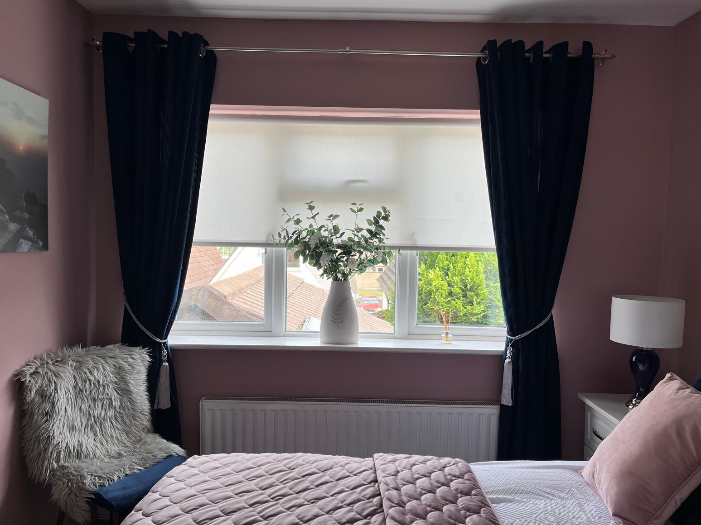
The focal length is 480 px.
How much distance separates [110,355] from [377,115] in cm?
191

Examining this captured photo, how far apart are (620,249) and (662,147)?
0.60 metres

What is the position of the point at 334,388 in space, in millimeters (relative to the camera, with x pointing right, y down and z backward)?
(-91, 720, -2762)

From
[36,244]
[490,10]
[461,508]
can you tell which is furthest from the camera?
[490,10]

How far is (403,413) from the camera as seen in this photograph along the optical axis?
2678mm

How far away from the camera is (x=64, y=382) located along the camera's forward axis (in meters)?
2.11

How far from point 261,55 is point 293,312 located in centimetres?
150

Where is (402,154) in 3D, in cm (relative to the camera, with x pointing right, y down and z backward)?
(30, -63, -281)

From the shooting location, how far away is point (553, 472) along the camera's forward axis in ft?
5.98

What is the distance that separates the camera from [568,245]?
271cm

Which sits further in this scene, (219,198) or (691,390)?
(219,198)

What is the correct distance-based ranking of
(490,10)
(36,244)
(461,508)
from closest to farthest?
(461,508) < (36,244) < (490,10)

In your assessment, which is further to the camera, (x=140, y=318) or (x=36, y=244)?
(x=140, y=318)

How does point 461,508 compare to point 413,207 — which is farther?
point 413,207

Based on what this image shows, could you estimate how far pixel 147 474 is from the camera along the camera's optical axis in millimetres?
2095

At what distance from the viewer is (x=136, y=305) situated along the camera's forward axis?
8.56 feet

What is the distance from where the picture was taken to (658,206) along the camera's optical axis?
2709 millimetres

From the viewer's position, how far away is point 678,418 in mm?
1569

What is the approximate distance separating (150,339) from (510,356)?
1949mm

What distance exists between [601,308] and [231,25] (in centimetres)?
259

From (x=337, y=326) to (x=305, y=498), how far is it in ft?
4.12

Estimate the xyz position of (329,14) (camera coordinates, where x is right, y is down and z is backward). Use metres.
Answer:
(-0.11, -1.34, -2.61)

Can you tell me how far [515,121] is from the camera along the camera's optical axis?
256 cm
